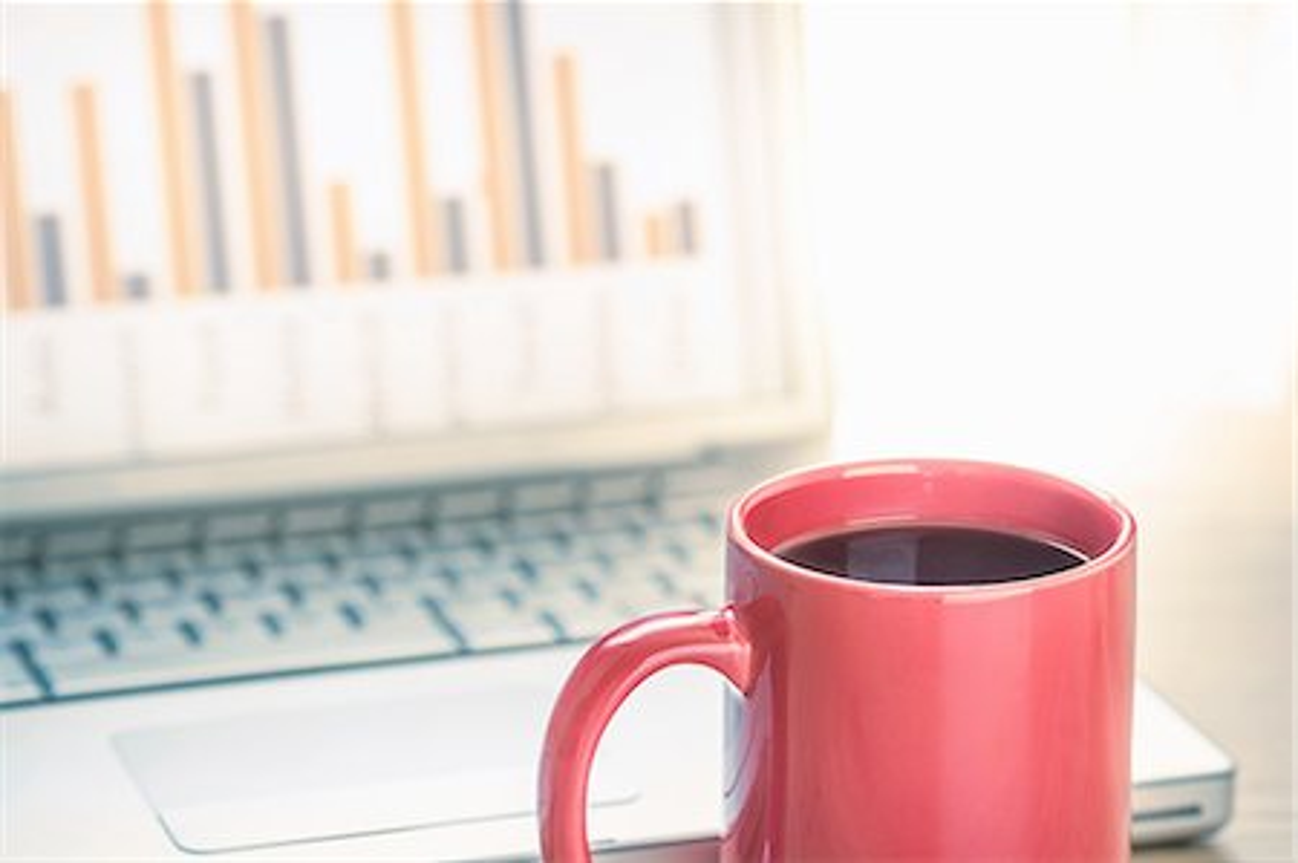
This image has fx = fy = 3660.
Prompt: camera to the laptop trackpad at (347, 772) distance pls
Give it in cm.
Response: 80.0 cm from the camera.

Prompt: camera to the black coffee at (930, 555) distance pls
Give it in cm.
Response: 73.1 cm from the camera.

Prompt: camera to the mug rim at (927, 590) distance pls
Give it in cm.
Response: 68.6 cm from the camera.

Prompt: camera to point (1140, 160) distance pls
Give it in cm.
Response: 109.6 cm from the camera.

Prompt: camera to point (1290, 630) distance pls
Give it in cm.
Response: 91.9 cm from the camera.

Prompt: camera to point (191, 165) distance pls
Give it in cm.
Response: 95.4 cm from the camera.

